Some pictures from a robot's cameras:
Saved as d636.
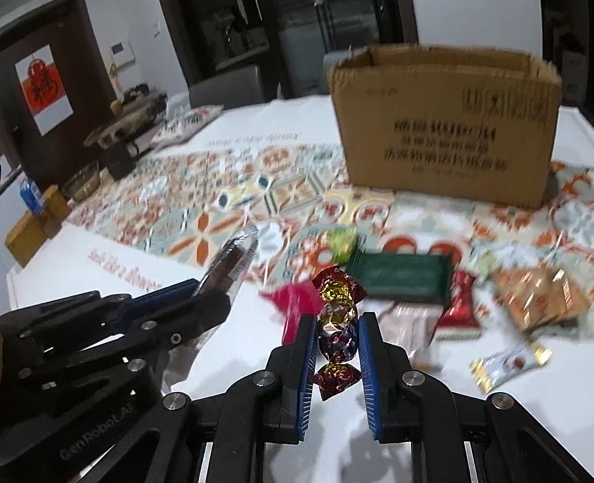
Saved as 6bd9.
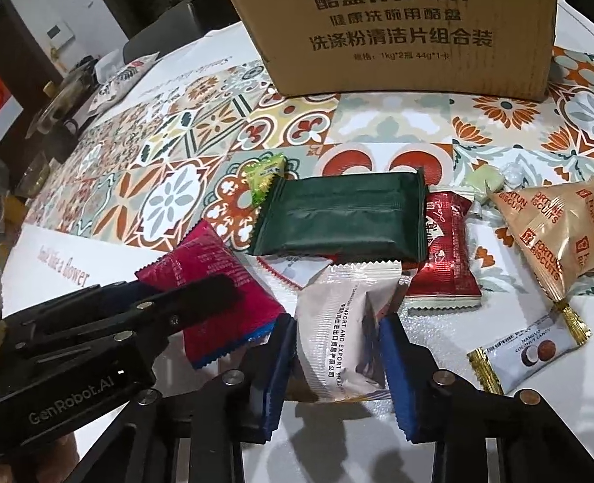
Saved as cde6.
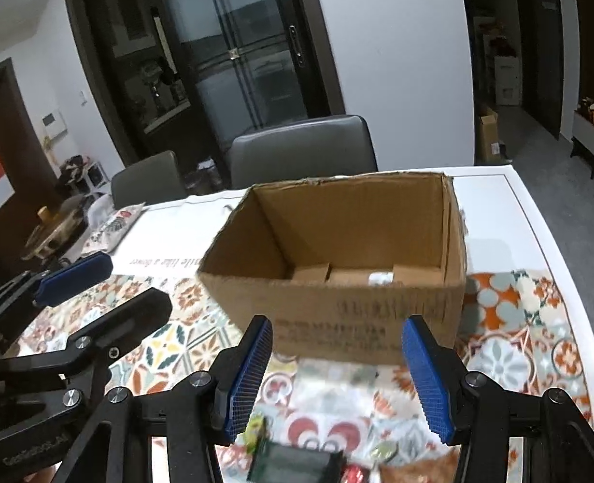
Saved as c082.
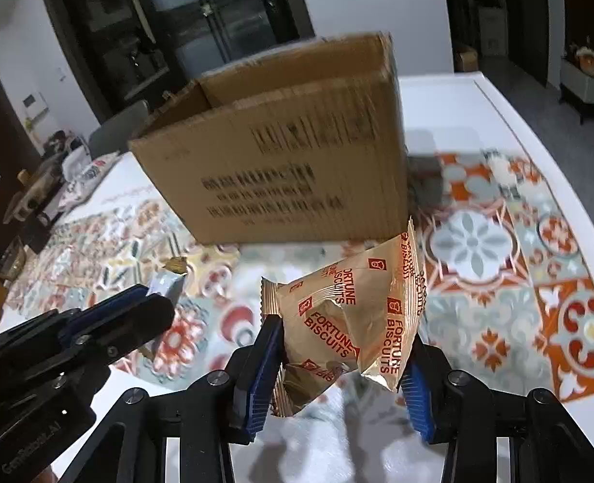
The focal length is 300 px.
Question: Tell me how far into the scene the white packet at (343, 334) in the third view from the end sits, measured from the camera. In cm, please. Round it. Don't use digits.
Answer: Eleven centimetres.

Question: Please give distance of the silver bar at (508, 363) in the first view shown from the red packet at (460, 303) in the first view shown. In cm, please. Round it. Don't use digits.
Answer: Six centimetres.

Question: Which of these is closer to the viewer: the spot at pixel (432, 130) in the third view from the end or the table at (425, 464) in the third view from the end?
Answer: The table at (425, 464) in the third view from the end.

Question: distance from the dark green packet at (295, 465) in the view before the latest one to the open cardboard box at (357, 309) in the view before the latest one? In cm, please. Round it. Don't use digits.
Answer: Sixteen centimetres.

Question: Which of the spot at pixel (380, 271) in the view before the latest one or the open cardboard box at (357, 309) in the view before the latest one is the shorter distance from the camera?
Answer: The open cardboard box at (357, 309) in the view before the latest one.

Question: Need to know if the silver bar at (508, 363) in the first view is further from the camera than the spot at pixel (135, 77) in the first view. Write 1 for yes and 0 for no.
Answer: 0

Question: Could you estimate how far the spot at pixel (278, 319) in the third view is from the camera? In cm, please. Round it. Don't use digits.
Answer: Twenty-seven centimetres.

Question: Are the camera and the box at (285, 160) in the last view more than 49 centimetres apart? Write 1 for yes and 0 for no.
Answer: 0

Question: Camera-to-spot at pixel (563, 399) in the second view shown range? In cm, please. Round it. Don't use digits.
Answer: Eight centimetres.

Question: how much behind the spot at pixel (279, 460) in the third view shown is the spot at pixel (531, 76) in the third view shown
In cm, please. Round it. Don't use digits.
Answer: One hundred seventy-four centimetres.

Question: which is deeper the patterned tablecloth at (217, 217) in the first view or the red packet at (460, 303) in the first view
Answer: The patterned tablecloth.

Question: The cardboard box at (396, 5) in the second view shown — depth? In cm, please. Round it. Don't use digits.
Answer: Fourteen centimetres.

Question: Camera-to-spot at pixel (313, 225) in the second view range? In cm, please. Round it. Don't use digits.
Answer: Fifteen centimetres.

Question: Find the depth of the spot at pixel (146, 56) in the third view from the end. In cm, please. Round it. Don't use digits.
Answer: Sixty-five centimetres.

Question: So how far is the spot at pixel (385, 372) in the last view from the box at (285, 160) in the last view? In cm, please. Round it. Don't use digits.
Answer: Sixteen centimetres.

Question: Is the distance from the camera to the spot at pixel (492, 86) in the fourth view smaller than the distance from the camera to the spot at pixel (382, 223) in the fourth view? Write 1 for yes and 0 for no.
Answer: 0

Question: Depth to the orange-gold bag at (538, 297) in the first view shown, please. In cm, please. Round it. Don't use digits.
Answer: Fifteen centimetres.

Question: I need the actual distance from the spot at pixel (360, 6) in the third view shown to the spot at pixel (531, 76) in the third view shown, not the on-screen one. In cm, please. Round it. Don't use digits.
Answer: Two hundred forty-six centimetres.

